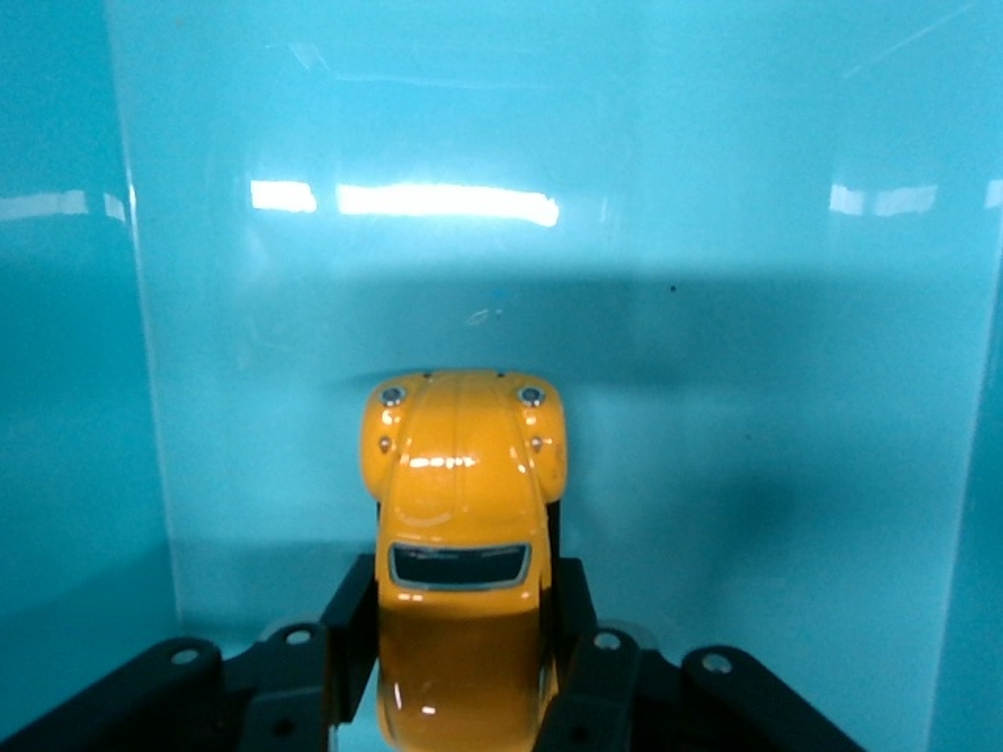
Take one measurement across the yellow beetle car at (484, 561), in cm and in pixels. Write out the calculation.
Actual span: about 3.9 cm
Edge pixels: (376, 561), (550, 561)
Apparent span = 550 - 376 = 174 px
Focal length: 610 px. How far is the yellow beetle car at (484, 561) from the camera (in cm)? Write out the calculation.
Depth = focal length * actual span / apparent span = 610 * 3.9 / 174 = 13.7 cm
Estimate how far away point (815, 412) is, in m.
0.164
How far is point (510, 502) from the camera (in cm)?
13.4
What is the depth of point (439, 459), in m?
0.133
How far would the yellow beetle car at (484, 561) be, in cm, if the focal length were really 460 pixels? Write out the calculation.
Depth = focal length * actual span / apparent span = 460 * 3.9 / 174 = 10.3 cm
